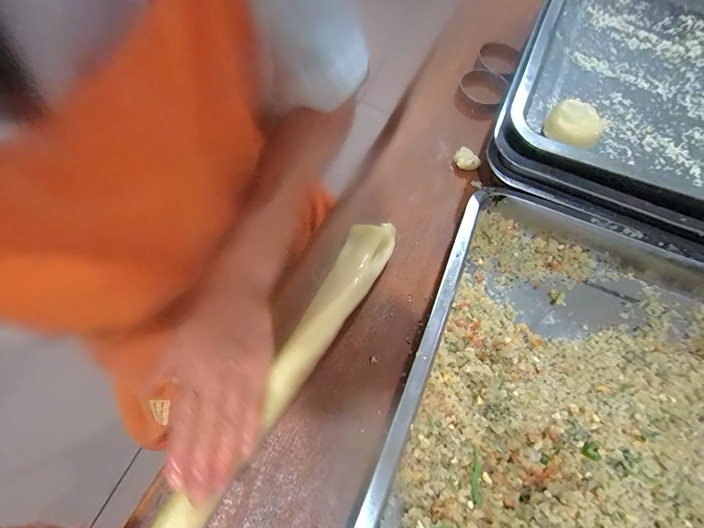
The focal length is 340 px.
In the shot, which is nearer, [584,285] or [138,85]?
[138,85]

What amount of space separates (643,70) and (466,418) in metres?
0.46

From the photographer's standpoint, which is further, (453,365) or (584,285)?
(584,285)

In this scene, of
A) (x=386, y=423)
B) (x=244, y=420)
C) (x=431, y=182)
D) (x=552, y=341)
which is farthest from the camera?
(x=431, y=182)

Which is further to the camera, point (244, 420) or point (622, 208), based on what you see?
point (622, 208)

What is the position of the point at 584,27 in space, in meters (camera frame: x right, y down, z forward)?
(0.299, -0.303, 0.439)

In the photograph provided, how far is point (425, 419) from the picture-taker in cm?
26.5

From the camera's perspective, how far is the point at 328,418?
28.5 cm

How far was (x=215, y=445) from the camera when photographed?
0.24 m

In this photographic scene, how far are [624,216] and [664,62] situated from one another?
0.26m

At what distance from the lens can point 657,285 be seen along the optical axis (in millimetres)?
341

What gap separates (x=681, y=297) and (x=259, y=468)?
42.8cm

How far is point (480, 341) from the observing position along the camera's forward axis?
0.30 m

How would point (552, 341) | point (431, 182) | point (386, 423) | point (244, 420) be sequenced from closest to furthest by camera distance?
point (244, 420), point (386, 423), point (552, 341), point (431, 182)

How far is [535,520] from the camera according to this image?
8.98 inches

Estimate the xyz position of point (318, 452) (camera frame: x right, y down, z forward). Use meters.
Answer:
(-0.028, 0.155, 0.274)

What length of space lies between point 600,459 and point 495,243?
203 mm

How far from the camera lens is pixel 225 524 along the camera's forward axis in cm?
25.0

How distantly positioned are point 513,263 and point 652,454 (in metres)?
0.19

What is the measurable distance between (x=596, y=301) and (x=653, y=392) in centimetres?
9.4

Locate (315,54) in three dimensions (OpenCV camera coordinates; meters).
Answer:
(-0.025, -0.145, 0.236)

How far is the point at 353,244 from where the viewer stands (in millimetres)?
328

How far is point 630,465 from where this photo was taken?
9.38 inches
